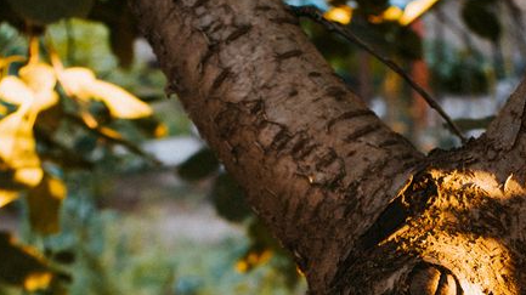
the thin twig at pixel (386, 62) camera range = 30 in
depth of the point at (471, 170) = 27 in
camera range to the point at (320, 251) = 28 in
